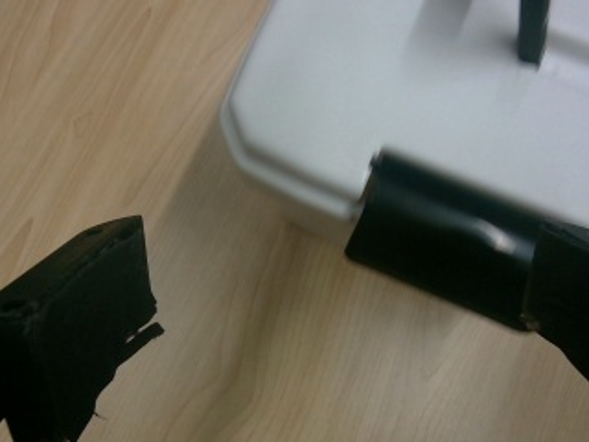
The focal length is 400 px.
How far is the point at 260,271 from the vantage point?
0.856ft

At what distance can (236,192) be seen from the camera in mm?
272

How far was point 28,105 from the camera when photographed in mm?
289

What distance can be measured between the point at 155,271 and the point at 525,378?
0.24m

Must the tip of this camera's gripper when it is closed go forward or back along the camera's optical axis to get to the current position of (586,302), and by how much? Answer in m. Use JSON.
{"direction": "back", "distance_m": 0.039}

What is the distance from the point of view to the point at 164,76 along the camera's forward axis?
0.948 feet

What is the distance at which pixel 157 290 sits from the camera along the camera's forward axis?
0.26 metres

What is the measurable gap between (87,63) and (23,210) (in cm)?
11.5

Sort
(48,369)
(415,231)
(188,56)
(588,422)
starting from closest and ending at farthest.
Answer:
(48,369), (415,231), (588,422), (188,56)

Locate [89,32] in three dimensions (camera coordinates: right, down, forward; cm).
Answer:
(-15.4, -14.1, 29.9)

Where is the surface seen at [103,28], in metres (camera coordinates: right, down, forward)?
(-0.143, -0.144, 0.300)

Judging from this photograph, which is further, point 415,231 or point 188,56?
point 188,56

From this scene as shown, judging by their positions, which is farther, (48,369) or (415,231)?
(415,231)

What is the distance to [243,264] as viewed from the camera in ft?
0.86

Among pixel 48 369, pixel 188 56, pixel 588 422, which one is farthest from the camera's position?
pixel 188 56

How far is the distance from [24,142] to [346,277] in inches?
9.58

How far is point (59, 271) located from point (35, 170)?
0.26 m

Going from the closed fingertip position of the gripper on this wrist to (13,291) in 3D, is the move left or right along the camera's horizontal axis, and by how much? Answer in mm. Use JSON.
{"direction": "left", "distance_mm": 56}

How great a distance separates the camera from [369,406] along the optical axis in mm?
241

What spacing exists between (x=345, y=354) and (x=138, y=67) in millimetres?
247

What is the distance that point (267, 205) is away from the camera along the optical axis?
0.27m

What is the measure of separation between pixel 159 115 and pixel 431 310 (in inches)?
8.95

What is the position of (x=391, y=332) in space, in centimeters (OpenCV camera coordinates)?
(6.1, 7.0, 25.0)

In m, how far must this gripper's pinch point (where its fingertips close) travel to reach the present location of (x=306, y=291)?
0.15

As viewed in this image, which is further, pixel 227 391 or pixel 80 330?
pixel 227 391

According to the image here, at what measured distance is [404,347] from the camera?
9.75 inches

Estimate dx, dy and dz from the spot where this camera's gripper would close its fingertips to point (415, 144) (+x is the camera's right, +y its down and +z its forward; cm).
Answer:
(2.7, -3.2, 1.3)
